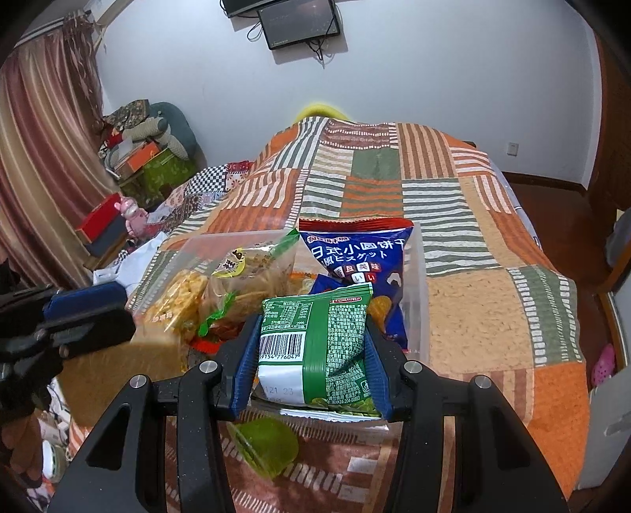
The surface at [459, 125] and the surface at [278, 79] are 43.6 inches apart.
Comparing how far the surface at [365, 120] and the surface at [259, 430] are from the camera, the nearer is the surface at [259, 430].
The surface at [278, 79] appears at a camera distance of 44.0 inches.
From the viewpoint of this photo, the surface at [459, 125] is 42.6 inches away.
